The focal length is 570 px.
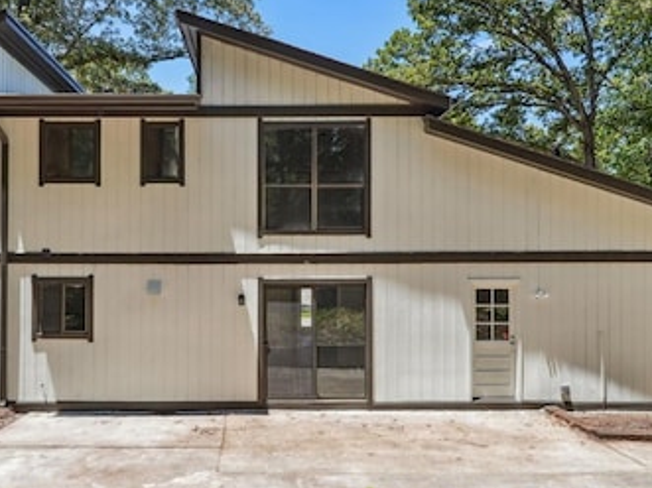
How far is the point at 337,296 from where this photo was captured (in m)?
8.88

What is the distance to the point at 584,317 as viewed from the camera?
9.08 metres

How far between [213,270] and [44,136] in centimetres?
331

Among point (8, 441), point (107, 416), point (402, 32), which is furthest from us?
point (402, 32)

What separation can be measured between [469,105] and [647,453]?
1571cm

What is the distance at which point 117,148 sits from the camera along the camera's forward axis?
28.2 ft

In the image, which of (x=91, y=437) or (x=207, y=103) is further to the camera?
(x=207, y=103)

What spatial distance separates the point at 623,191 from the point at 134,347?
784cm

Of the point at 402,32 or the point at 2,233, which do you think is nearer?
the point at 2,233

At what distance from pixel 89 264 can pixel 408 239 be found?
4942 mm

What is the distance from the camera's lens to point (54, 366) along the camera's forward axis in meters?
8.33

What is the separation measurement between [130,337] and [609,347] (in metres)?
7.35

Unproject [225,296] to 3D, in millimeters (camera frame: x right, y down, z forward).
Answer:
(-1577, 811, 8663)

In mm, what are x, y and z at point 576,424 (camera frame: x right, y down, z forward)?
(3390, 2477, 8002)

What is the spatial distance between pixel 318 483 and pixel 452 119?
17.2 metres

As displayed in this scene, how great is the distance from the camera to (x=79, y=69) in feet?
69.5

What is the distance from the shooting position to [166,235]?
864 cm

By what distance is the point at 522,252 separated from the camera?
357 inches

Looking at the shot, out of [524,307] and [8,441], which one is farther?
[524,307]

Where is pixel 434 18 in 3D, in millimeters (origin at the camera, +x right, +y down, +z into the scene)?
(3605, -7670, 20002)

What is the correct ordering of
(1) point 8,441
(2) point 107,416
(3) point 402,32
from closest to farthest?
(1) point 8,441
(2) point 107,416
(3) point 402,32

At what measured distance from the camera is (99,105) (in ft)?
26.5

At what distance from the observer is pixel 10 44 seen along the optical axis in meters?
8.81
